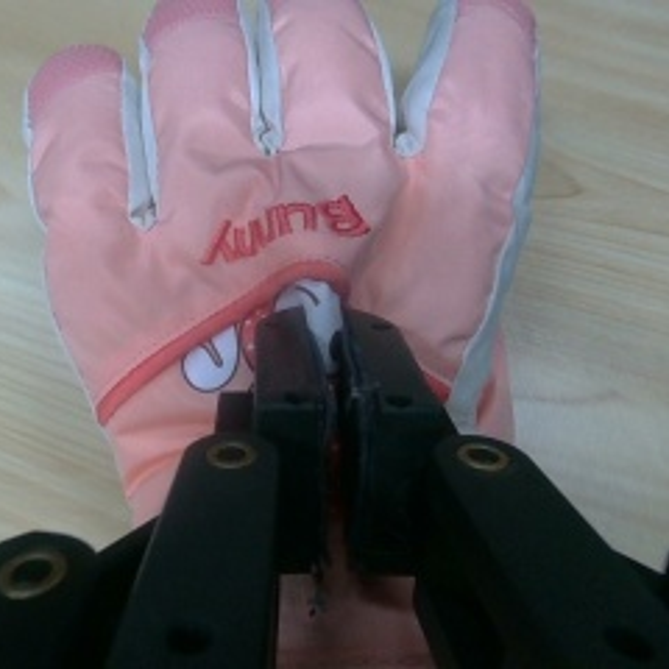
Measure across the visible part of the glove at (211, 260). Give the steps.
Real span ≈ 10.0 cm
Opposite edges: (45, 260), (514, 260)
Span in the image = 514 - 45 = 469 px
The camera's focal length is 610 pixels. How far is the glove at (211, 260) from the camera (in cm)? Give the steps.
Distance from the camera = focal length * real span / span in the image = 610 * 10.0 / 469 = 13.0 cm
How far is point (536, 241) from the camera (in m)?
0.176
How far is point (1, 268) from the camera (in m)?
0.170
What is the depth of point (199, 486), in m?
0.067
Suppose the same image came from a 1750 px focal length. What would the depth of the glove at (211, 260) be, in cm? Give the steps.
Distance from the camera = focal length * real span / span in the image = 1750 * 10.0 / 469 = 37.3 cm
